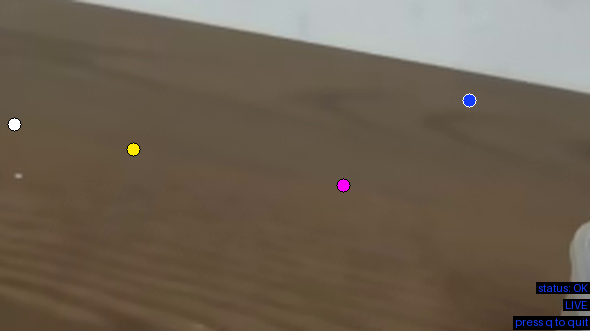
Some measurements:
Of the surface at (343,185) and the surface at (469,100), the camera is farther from the surface at (469,100).
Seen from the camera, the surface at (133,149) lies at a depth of 44 cm.
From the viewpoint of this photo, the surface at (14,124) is 45 cm away.
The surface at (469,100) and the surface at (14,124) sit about 32 cm from each other.
